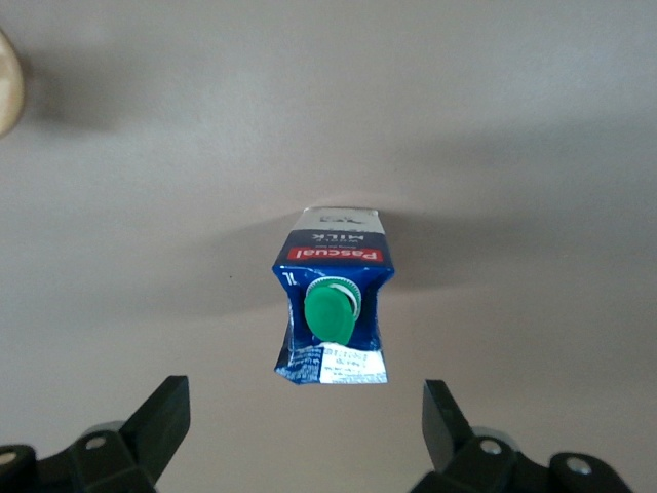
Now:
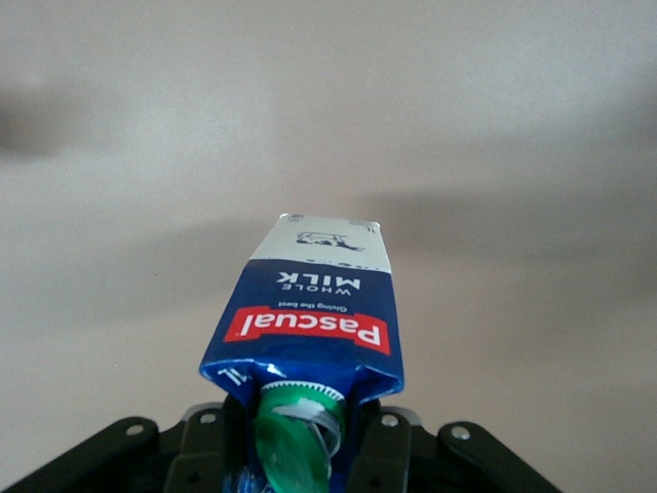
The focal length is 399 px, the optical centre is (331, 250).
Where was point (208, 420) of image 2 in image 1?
on the gripper
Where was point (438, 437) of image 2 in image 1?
on the gripper
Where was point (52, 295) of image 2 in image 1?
[106, 300]
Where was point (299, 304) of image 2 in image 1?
moved
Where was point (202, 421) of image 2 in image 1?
on the gripper
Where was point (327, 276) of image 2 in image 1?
moved
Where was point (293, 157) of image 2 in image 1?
[412, 132]
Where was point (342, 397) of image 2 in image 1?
moved
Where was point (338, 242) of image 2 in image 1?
moved
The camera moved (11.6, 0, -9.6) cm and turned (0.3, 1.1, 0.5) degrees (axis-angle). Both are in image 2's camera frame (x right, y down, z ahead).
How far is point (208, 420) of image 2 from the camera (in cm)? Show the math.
Match in image 1: it moves with the camera, so can't triangulate
Depth by eye: about 11.5 cm
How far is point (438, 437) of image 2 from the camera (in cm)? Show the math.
Match in image 1: it moves with the camera, so can't triangulate
Depth by eye: about 11.0 cm
